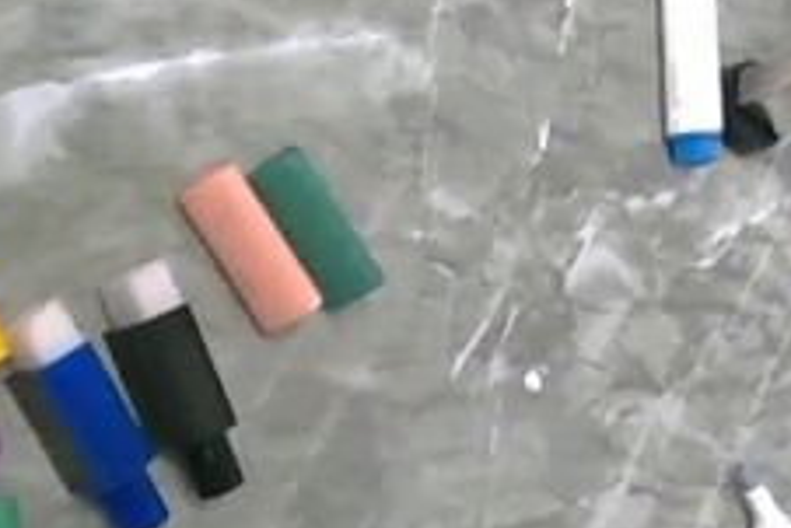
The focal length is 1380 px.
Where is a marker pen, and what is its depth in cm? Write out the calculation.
Pixel: (159, 347)
Endpoints: (127, 274), (218, 494)
Apparent size = √((218 − 127)² + (494 − 274)²) = 238 px
Real size ≈ 4.1 cm
Depth = focal length × real size ÷ apparent size = 1380 × 4.1 ÷ 238 = 23.8 cm
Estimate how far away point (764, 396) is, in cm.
35.5
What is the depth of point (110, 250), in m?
0.236
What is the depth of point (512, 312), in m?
0.298
